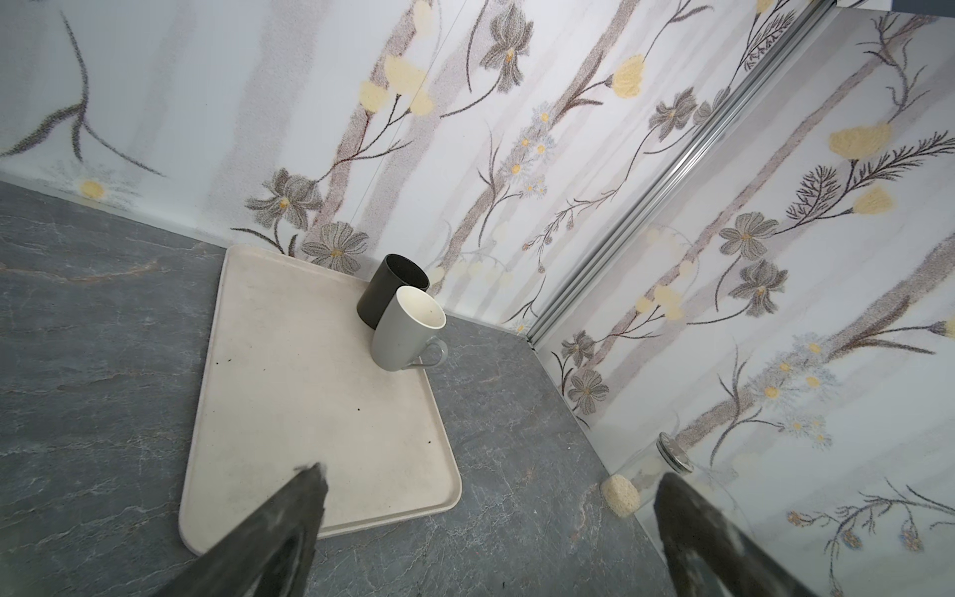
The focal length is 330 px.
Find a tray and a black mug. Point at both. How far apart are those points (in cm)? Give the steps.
Tray: pixel (300, 401), depth: about 36.8 cm
Black mug: pixel (386, 287), depth: about 50.1 cm
Difference in the image plane: about 13.2 cm
Depth difference = 50.1 - 36.8 = 13.3 cm
Straight-line distance = sqrt(difference in the image plane^2 + depth difference^2) = sqrt(13.2^2 + 13.3^2) = 18.7 cm
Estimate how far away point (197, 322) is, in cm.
36.1
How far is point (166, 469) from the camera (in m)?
0.26
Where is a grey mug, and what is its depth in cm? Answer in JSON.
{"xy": [416, 334], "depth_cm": 45.1}
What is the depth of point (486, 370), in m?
0.67
